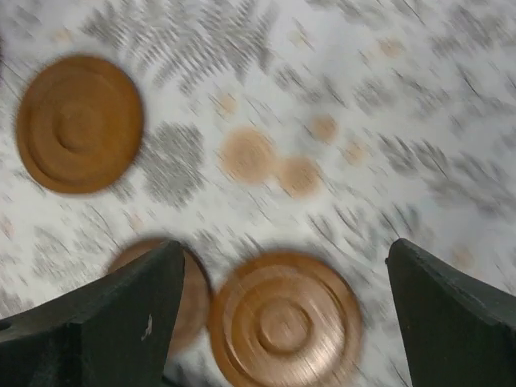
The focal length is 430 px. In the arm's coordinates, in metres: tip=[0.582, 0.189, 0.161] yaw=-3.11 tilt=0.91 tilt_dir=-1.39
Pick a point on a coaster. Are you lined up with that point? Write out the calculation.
Coaster: pixel (79, 119)
Spot straight below the gripper: (332, 225)
Offset right in the image ≈ -0.193 m
Offset up in the image ≈ 0.082 m
Image right, in the arm's axes = (cos(yaw), sin(yaw)) = (cos(-3.11), sin(-3.11)) = (-1.000, -0.032)
Image up, in the arm's axes = (-sin(yaw), cos(yaw)) = (0.032, -1.000)
Move = offset right × image right + offset up × image up = -0.193 × (-1.000, -0.032) + 0.082 × (0.032, -1.000) = (0.196, -0.076) m
New position = tip + move = (0.582, 0.189) + (0.196, -0.076) = (0.778, 0.113) m
Length of the move = √(0.196² + (-0.076)²) = 0.210 m
Lined up (within 0.02 m)? 0.210 ≥ 0.02, so no
